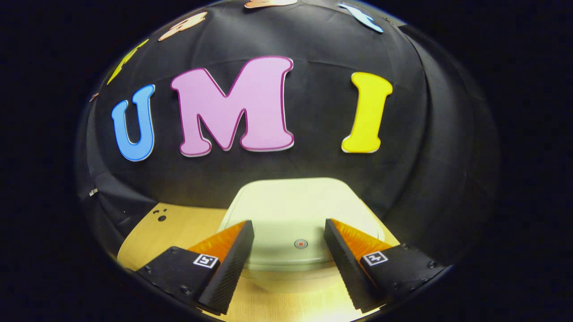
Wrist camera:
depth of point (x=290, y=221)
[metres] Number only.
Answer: 0.174
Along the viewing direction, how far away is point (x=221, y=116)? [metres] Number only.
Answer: 0.327
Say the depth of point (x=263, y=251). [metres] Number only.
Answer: 0.126
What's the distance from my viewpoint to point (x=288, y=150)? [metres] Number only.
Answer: 0.405
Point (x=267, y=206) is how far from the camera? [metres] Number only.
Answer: 0.207
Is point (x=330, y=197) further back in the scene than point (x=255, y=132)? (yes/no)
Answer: no
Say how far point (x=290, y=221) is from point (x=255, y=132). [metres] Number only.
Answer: 0.274
